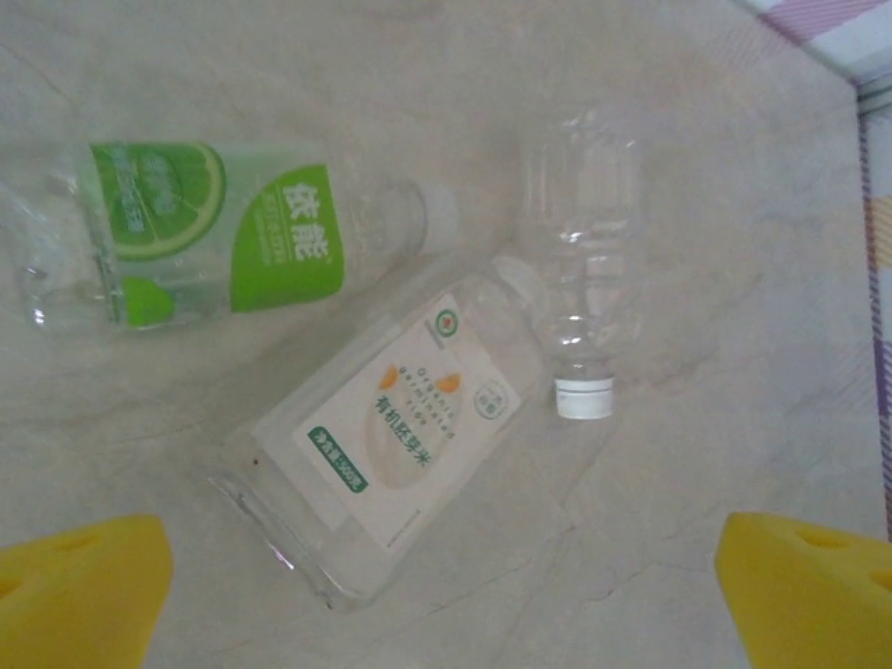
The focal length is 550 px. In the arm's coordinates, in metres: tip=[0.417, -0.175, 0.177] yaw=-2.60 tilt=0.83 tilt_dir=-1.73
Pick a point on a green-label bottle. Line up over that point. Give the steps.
Green-label bottle: pixel (211, 230)
Going straight down, the gripper lands at: (258, 483)
Error right in the picture ≈ -0.020 m
Error up in the picture ≈ 0.080 m
Picture right, in the arm's axes = (cos(yaw), sin(yaw)) = (cos(-2.60), sin(-2.60)) = (-0.857, -0.516)
Picture up, in the arm's axes = (-sin(yaw), cos(yaw)) = (0.516, -0.857)
Move = error right × picture right + error up × picture up = -0.020 × (-0.857, -0.516) + 0.080 × (0.516, -0.857) = (0.058, -0.058) m
Goal = tip + move = (0.417, -0.175) + (0.058, -0.058) = (0.475, -0.233) m
Distance to move = √(0.058² + (-0.058)²) = 0.082 m
Lined up before the move (within 0.02 m)? 0.082 ≥ 0.02, so no
